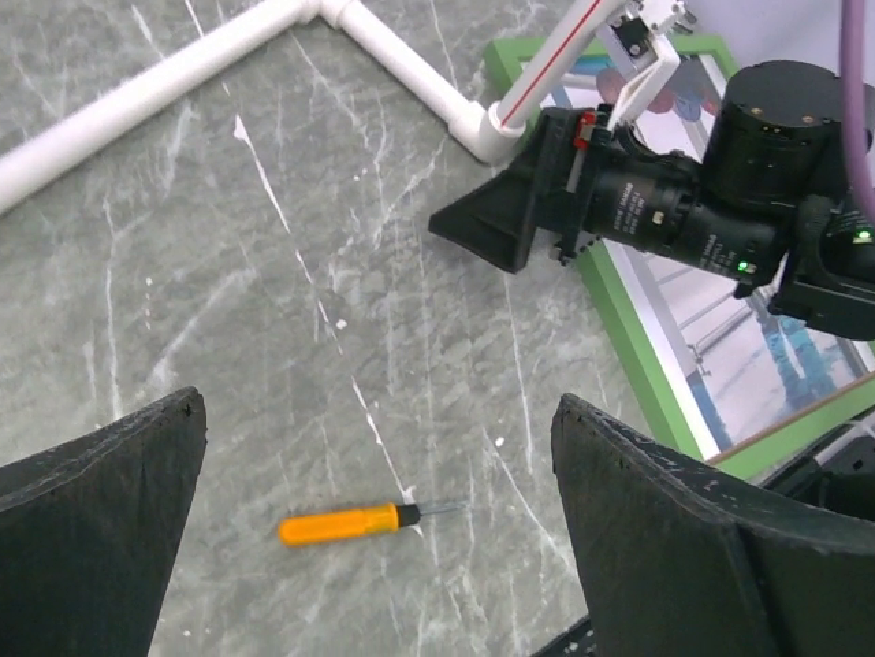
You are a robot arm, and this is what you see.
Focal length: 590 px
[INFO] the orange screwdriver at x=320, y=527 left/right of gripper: left
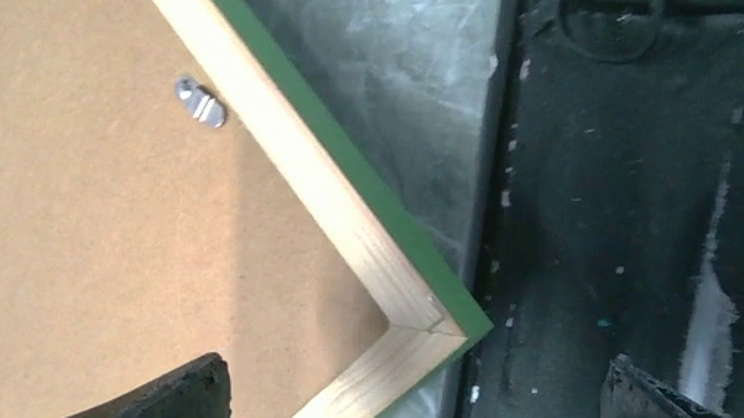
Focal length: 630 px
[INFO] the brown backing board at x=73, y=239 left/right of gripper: left
